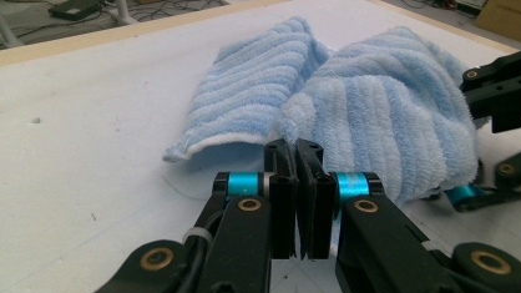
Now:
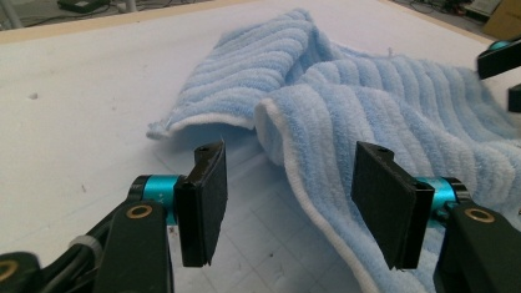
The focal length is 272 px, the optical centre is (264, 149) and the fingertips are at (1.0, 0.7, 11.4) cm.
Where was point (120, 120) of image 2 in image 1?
[125, 142]
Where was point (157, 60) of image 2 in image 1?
[157, 76]
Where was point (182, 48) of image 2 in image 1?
[181, 62]
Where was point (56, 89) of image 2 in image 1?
[58, 111]
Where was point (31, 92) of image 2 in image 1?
[34, 117]
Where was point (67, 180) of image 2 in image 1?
[77, 208]
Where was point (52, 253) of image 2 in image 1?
[66, 288]
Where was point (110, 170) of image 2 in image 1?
[119, 195]
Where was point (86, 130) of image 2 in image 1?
[92, 154]
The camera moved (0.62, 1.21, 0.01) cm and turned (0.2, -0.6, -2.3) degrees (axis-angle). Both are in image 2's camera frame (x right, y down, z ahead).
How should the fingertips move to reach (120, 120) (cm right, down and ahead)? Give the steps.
In image 1: (125, 142)
Lens distortion: small
Corrected for the turn = (125, 142) rotated by (-0.2, 0.6, 2.3) degrees = (129, 137)
Shift in y = 137 − 120 = 17 px
Pixels from centre = 137 − 149 = -12 px
Depth = (focal length × move down − pixels from centre × move ahead) ÷ shift = (272 × 1.21 − (-12) × 0.01) ÷ 17 = (329.12 − (-0.12)) ÷ 17 = 329.24 ÷ 17 = 19.4 cm
Right of the camera = (x − centre x) × depth ÷ focal length = (120 − 264) × 19.4 ÷ 272 = -10.3 cm
Down from the camera = (y − centre y) × depth ÷ focal length = (120 − 149) × 19.4 ÷ 272 = -2.1 cm
From the fingertips = (right, down, depth) − fingertips = (-10.3, -2.1, 19.4) − (1.0, 0.7, 11.4) = (-11.3, -2.8, 8.0) cm
If I closed now, would that point be between the fingertips? no
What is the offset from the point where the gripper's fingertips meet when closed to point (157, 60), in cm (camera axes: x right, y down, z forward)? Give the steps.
In image 1: (157, 76)
Lens distortion: small
Corrected for the turn = (157, 76) rotated by (-0.2, 0.6, 2.3) degrees = (163, 73)
Shift in y = 73 − 60 = 13 px
Pixels from centre = 73 − 149 = -76 px
Depth = (focal length × move down − pixels from centre × move ahead) ÷ shift = (272 × 1.21 − (-76) × 0.01) ÷ 13 = (329.12 − (-0.76)) ÷ 13 = 329.88 ÷ 13 = 25.4 cm
Right of the camera = (x − centre x) × depth ÷ focal length = (157 − 264) × 25.4 ÷ 272 = -10.0 cm
Down from the camera = (y − centre y) × depth ÷ focal length = (60 − 149) × 25.4 ÷ 272 = -8.3 cm
From the fingertips = (right, down, depth) − fingertips = (-10.0, -8.3, 25.4) − (1.0, 0.7, 11.4) = (-11.0, -9.0, 14.0) cm
If I closed now, would that point be between the fingertips? no
